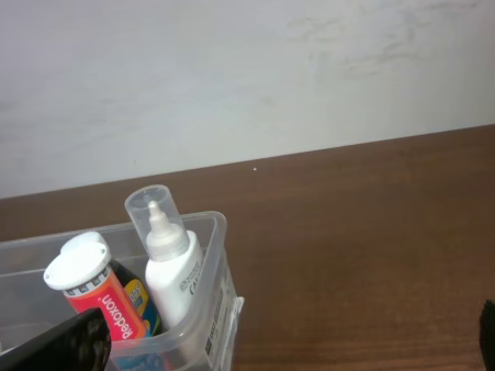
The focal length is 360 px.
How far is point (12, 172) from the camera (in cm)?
68.8
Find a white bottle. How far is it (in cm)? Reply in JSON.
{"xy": [175, 265], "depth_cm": 24.2}
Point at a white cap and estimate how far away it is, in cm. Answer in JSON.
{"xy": [79, 262], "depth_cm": 19.8}
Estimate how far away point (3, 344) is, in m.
0.353
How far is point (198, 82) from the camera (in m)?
0.579
